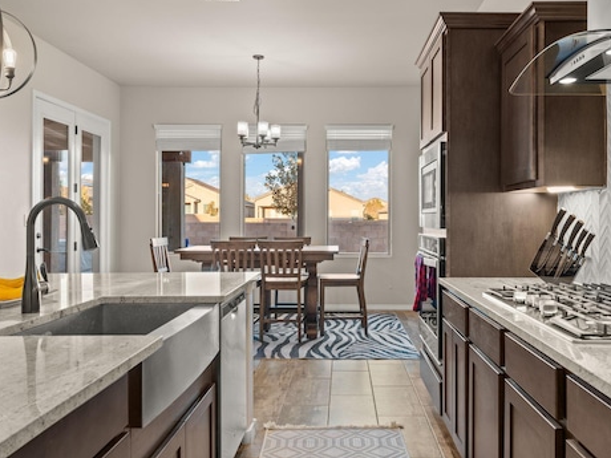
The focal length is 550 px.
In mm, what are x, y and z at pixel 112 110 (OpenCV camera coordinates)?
(-2362, -1455, 6938)

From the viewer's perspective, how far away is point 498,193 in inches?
118

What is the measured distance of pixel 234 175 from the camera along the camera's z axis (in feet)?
23.2

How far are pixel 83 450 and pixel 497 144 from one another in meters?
2.57

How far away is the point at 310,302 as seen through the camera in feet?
17.3

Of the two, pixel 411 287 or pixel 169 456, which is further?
pixel 411 287

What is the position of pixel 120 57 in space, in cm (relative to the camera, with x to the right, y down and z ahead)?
(-192, -179, 586)

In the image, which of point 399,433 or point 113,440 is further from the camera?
point 399,433

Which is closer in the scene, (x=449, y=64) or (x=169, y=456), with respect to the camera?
(x=169, y=456)

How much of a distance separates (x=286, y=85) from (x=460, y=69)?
409 cm

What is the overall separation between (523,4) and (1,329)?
12.2ft

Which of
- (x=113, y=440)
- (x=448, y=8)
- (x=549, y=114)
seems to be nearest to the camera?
(x=113, y=440)

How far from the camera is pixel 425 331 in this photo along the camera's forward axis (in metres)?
3.51

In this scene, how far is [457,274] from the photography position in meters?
3.02

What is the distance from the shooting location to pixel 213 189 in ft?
23.4

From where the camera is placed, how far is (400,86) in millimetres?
6855

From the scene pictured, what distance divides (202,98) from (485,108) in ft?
15.7

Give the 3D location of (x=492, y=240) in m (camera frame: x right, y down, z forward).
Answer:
(1.04, 0.07, 3.02)

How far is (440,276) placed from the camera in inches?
123

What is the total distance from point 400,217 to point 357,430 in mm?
4109

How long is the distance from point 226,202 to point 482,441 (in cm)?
537

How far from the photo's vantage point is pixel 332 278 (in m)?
5.63

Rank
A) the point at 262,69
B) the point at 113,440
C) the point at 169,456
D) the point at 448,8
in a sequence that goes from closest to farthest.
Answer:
the point at 113,440
the point at 169,456
the point at 448,8
the point at 262,69
